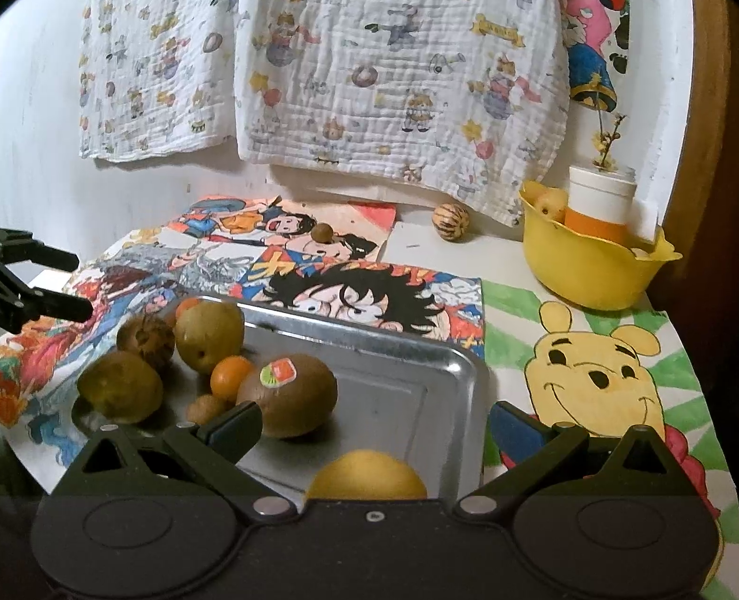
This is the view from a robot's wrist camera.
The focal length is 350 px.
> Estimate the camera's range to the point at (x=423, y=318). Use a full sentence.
The estimated depth of the point at (x=423, y=318) from the camera is 336 mm.
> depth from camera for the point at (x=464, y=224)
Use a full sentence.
The camera sees the point at (x=464, y=224) at a depth of 478 mm.
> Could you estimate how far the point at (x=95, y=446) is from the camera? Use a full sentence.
The camera is separated from the point at (x=95, y=446) by 61 mm.
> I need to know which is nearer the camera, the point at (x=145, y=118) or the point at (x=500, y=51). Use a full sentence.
Depth-wise, of the point at (x=145, y=118) and the point at (x=500, y=51), the nearer is the point at (x=500, y=51).
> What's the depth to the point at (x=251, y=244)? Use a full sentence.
The camera sees the point at (x=251, y=244) at a depth of 461 mm.
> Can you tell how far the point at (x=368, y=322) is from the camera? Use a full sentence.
Seen from the camera, the point at (x=368, y=322) lies at a depth of 325 mm.
